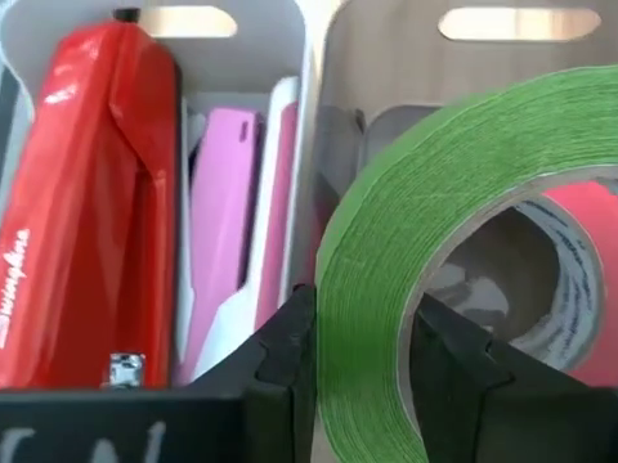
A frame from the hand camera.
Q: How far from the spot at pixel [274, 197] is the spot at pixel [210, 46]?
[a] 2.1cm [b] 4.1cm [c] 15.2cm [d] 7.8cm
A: d
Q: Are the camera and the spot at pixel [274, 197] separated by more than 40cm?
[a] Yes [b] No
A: b
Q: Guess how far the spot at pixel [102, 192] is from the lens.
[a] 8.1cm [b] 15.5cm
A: b
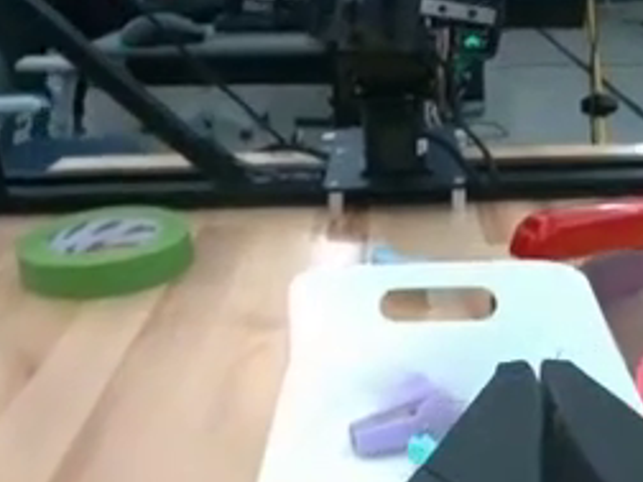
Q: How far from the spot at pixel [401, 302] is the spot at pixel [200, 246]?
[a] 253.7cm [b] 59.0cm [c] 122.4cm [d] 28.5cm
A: d
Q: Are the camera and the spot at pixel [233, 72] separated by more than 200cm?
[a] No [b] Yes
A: a
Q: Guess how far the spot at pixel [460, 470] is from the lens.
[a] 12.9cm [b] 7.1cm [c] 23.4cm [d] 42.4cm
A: b
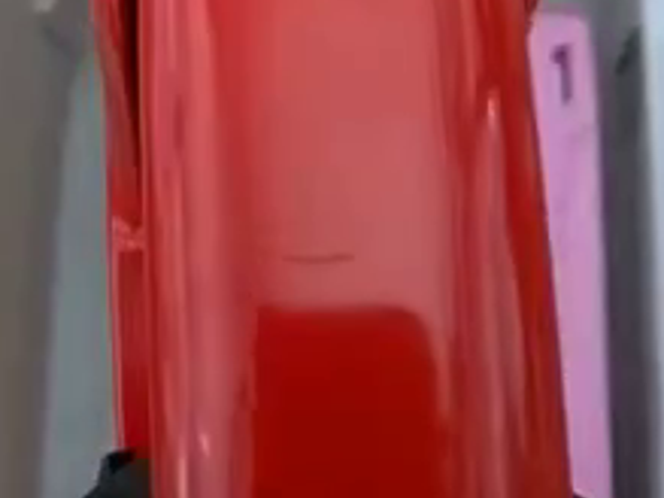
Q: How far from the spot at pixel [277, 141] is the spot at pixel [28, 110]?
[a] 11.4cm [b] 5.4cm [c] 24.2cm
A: a
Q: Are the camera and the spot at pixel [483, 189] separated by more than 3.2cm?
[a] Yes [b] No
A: a
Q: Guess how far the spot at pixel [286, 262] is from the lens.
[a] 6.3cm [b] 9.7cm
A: a
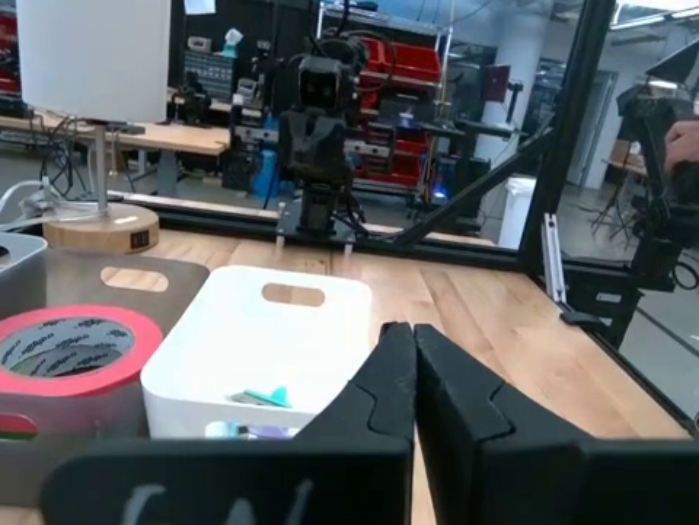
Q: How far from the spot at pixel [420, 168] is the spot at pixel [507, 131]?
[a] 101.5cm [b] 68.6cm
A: a
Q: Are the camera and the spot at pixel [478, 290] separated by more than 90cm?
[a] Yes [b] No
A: b
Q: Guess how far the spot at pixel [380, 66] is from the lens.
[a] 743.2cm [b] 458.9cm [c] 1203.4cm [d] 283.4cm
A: b
